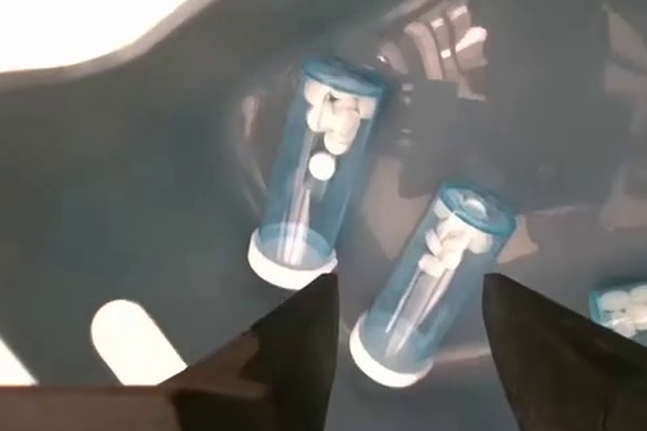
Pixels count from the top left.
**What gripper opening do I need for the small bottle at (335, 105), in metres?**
approx. 0.025 m

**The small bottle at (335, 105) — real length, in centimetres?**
approx. 6.7 cm

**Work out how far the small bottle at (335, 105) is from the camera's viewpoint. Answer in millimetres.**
approx. 120 mm

